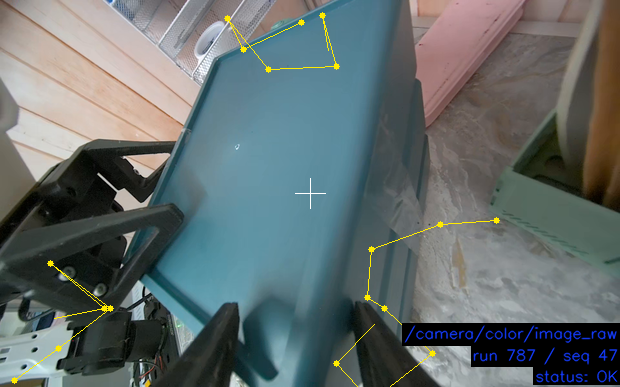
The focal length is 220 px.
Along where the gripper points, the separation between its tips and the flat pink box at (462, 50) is 28.1 cm.
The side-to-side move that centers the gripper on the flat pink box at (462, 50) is 22.1 cm right.
